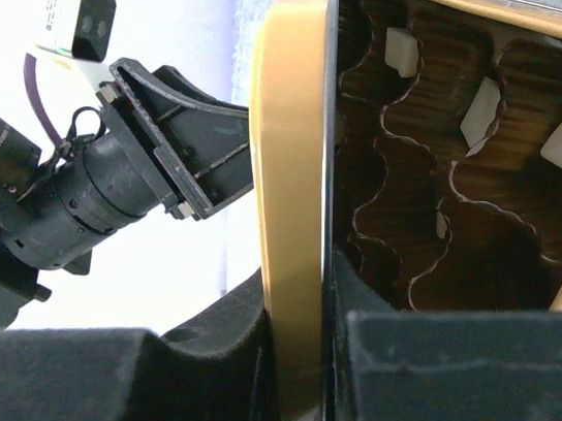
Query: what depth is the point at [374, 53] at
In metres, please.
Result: I'd say 0.175 metres.
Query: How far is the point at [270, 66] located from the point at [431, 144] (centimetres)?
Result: roughly 9.9 centimetres
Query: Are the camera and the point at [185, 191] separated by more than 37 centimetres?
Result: No.
